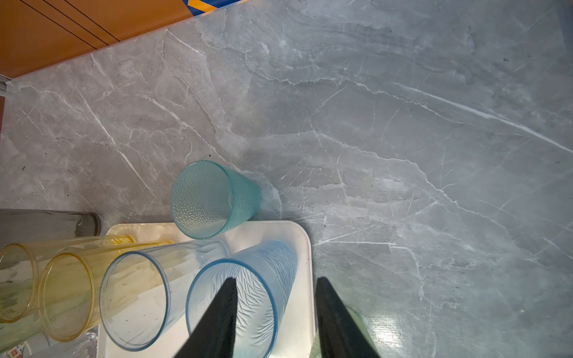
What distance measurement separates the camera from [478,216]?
0.245 meters

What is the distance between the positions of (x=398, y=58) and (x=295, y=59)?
15.2 centimetres

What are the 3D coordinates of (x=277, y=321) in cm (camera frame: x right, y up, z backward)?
(-0.2, -10.8, -15.7)

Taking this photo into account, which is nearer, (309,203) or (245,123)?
(309,203)

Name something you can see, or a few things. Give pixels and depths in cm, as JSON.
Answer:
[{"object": "counter", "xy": [402, 124], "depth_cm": 27.9}]

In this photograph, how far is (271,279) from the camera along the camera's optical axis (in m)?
0.173

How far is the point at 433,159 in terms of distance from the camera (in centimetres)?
26.4

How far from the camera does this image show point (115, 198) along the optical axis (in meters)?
0.397

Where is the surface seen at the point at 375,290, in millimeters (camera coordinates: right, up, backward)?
(126, -145, -264)

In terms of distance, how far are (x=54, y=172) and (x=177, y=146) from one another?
32.9cm

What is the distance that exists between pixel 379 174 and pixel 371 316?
175mm

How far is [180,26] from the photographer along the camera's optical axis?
0.403 m

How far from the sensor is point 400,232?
26.5 cm

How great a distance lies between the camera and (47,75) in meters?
0.496

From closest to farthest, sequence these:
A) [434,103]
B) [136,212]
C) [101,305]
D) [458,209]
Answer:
[101,305]
[458,209]
[434,103]
[136,212]

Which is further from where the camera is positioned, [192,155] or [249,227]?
[192,155]

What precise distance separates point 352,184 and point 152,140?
1.218ft

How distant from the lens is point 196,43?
0.388m
